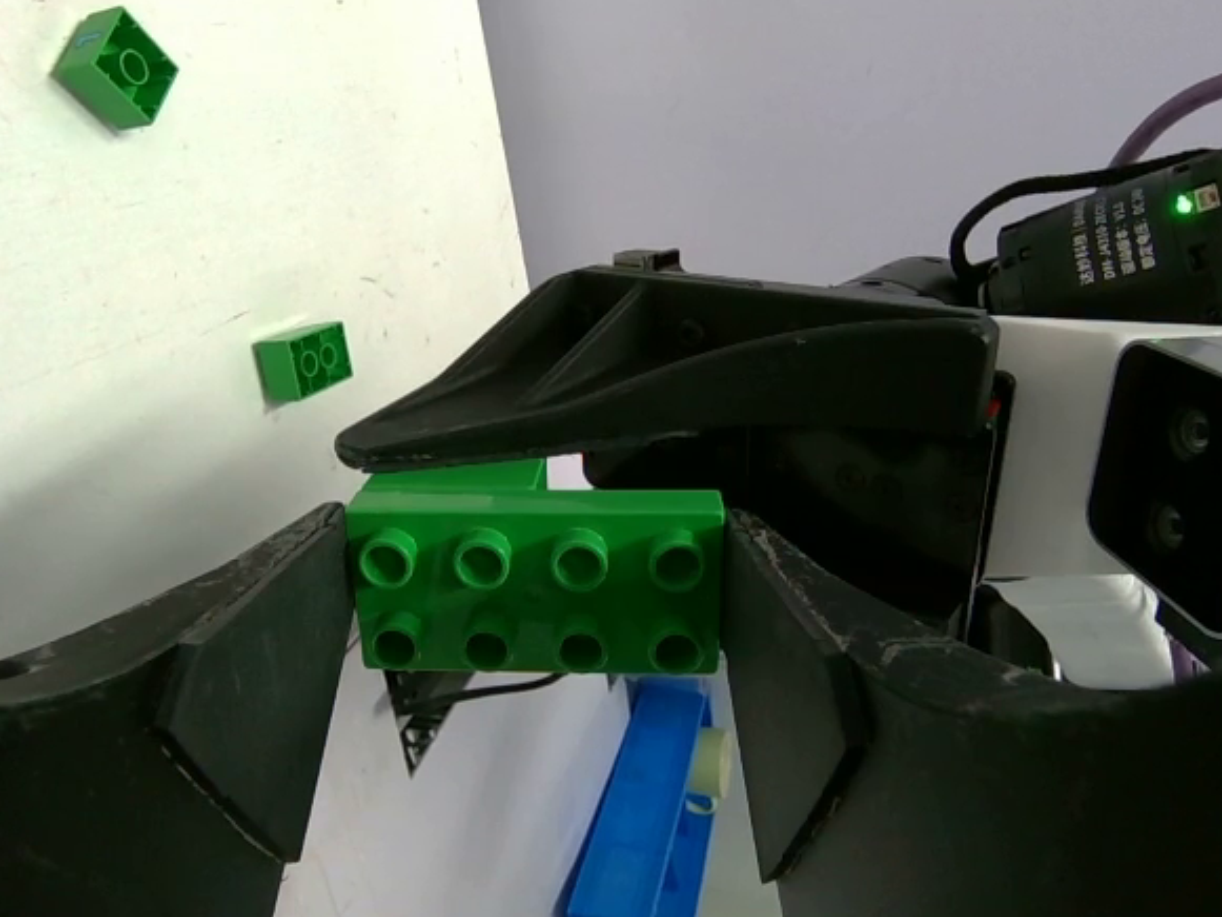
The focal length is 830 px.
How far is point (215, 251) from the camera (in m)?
0.394
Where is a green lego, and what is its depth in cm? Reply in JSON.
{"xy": [114, 68], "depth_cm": 32.0}
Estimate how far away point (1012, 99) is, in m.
0.609
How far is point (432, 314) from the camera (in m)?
0.582
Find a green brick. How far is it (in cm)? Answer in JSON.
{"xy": [476, 581], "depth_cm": 13.6}
